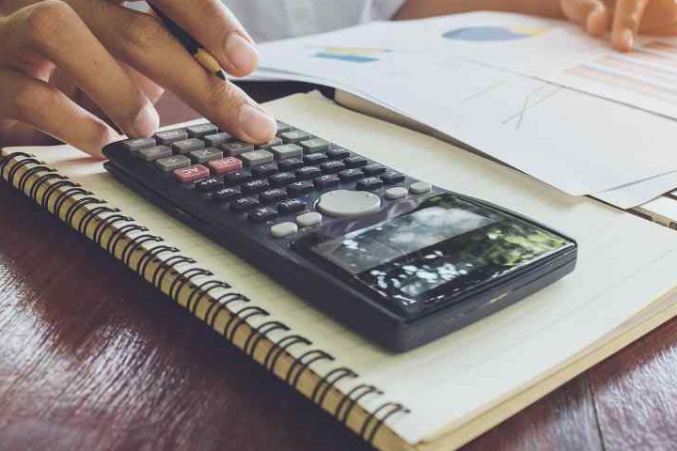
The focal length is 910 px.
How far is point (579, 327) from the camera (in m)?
0.25
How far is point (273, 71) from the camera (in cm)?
45.9
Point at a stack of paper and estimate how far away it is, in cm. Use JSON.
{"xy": [596, 98], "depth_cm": 43.4}
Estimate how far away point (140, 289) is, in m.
0.27
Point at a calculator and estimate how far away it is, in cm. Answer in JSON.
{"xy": [348, 230], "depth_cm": 27.3}
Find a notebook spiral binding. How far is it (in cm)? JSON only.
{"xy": [197, 294], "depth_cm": 25.3}
